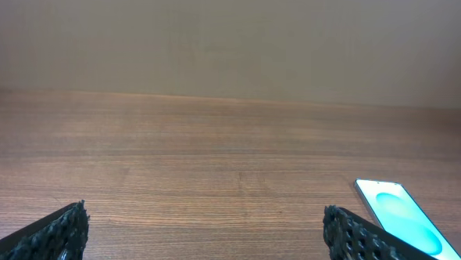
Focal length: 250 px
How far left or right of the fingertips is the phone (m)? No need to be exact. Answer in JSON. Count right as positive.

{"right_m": 0.25}

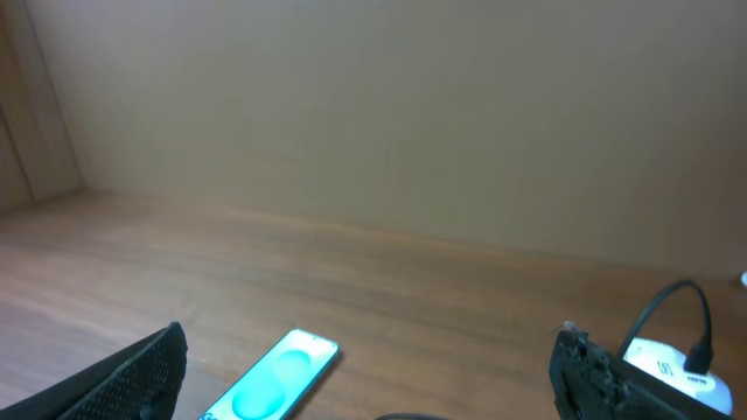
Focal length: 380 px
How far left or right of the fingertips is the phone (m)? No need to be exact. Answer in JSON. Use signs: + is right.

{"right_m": -0.10}

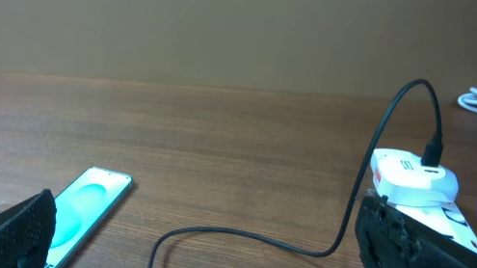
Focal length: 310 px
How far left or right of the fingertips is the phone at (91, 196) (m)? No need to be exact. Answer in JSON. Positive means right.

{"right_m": -0.13}

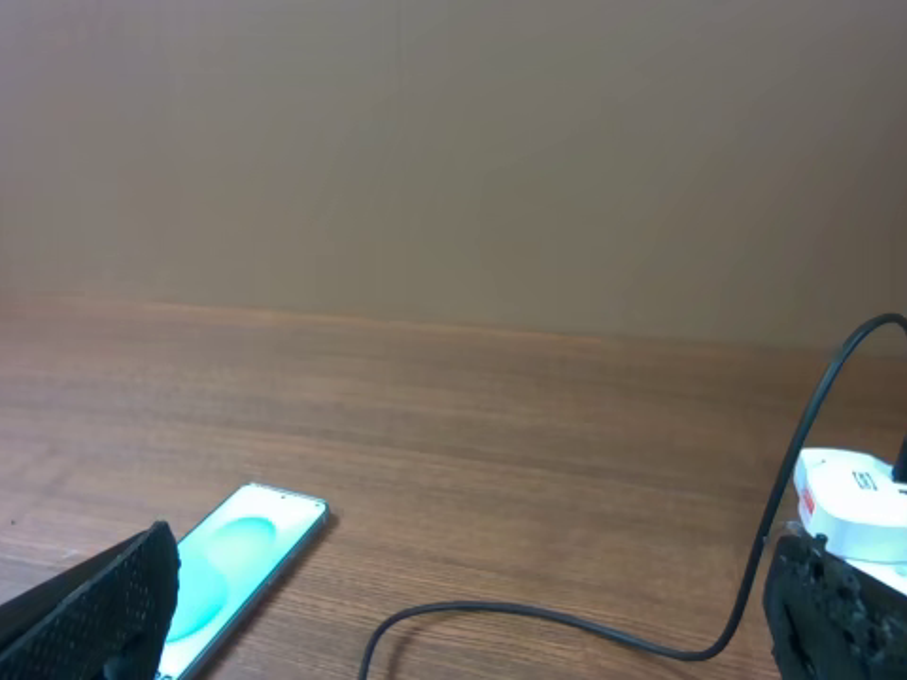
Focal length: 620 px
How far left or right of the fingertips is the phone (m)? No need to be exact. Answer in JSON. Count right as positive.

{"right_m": -0.13}

